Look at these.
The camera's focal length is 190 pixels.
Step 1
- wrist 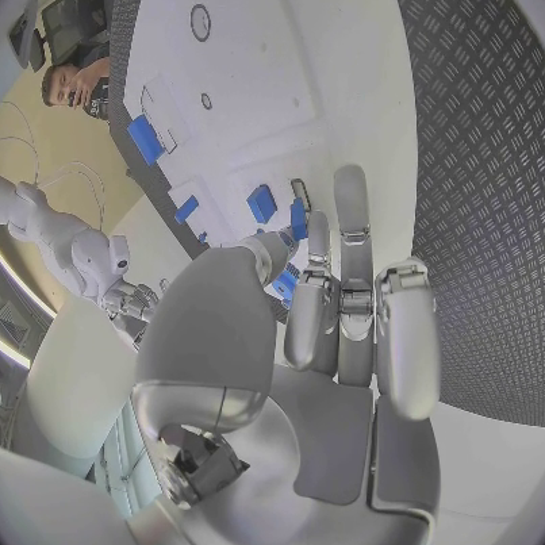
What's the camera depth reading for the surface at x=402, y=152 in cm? 7.4 centimetres.
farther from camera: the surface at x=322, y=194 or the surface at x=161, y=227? The surface at x=161, y=227.
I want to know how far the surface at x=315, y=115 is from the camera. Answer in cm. 8.8 centimetres.
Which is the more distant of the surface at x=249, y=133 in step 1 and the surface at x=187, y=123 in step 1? The surface at x=187, y=123 in step 1.
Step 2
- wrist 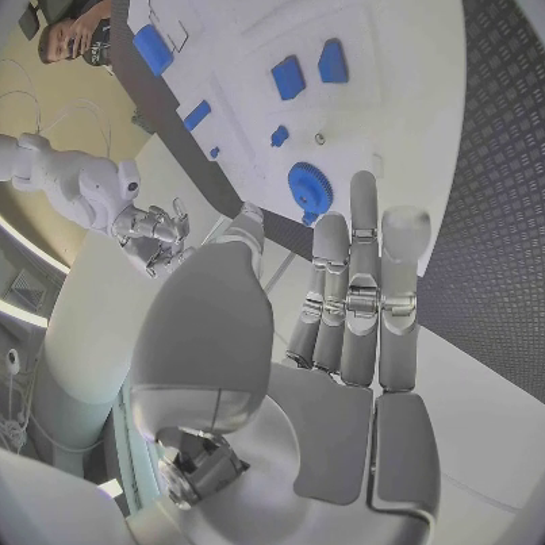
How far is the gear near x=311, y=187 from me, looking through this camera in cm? 19.1 centimetres.
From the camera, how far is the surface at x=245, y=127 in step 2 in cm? 20.5 centimetres.
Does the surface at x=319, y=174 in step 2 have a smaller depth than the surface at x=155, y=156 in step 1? Yes.
